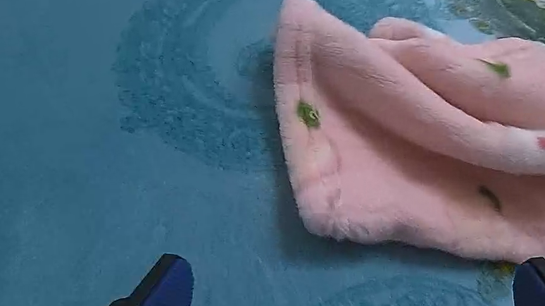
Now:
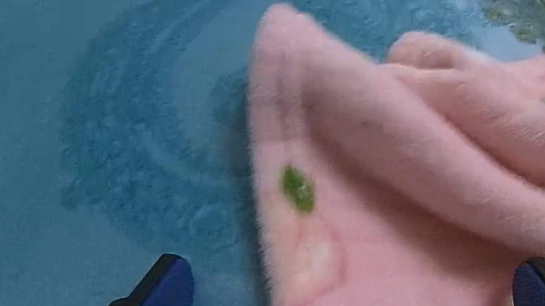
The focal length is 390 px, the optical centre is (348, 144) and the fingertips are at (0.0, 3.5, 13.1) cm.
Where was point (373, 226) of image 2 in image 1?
[359, 141]
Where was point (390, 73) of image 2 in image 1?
[372, 42]
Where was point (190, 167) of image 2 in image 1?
[224, 105]
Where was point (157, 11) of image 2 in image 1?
out of view
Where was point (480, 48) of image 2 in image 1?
[440, 31]
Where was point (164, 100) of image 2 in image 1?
[201, 59]
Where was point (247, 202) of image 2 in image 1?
[270, 126]
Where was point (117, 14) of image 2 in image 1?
out of view
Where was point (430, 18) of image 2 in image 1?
[404, 11]
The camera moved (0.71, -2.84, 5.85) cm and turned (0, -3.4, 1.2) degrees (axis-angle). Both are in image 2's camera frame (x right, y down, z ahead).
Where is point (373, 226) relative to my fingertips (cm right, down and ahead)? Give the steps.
In image 1: (359, 141)
Lens distortion: small
With the camera's turn undone = (359, 141) rotated by (0, 3.4, -1.2) degrees = (382, 141)
Disparity in y = 141 - 226 = -85 px
Pixels from centre = 141 - 144 = -3 px
Depth = (focal length * move down - pixels from centre * move ahead) / disparity = (390 * (-2.84) - (-3) * 5.85) / (-85) = (-1107.6 - (-17.55)) / (-85) = -1090.05 / (-85) = 12.8 cm
Right of the camera = (x - centre x) * depth / focal length = (373 - 348) * 12.8 / 390 = 0.8 cm
Down from the camera = (y - centre y) * depth / focal length = (226 - 144) * 12.8 / 390 = 2.7 cm
Offset = (right, down, depth) - fingertips = (0.8, 2.7, 12.8) - (0.0, 3.5, 13.1) = (0.8, -0.8, -0.3) cm
If I closed now, would that point be between the fingertips? yes
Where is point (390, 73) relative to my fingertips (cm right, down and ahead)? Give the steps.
In image 1: (372, 42)
Lens distortion: too large to triangulate
Estimated depth: about 13.7 cm
Right of the camera = (x - centre x) * depth / focal length = (390 - 348) * 13.7 / 390 = 1.5 cm
Down from the camera = (y - centre y) * depth / focal length = (73 - 144) * 13.7 / 390 = -2.5 cm
Offset = (right, down, depth) - fingertips = (1.5, -2.5, 13.7) - (0.0, 3.5, 13.1) = (1.5, -6.0, 0.6) cm
If I closed now, would that point be between the fingertips? no
